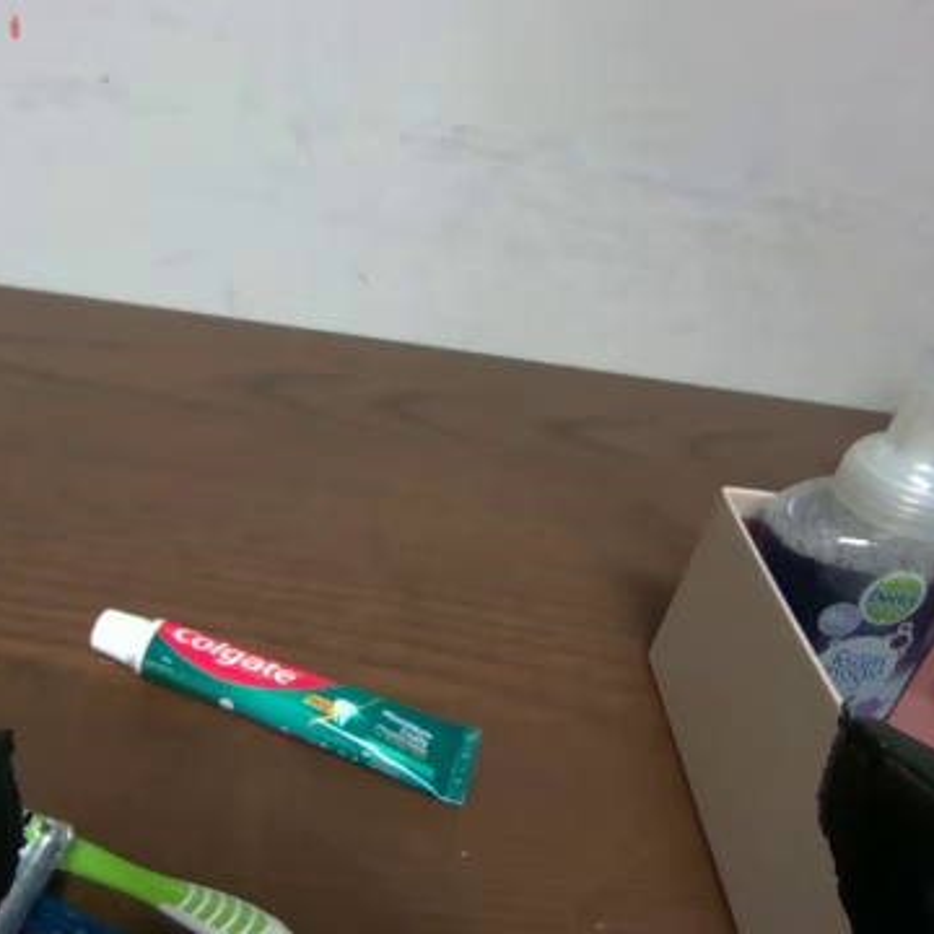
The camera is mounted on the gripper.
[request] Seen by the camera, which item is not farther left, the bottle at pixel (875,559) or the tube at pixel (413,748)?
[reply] the bottle
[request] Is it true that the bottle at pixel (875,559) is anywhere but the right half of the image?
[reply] no
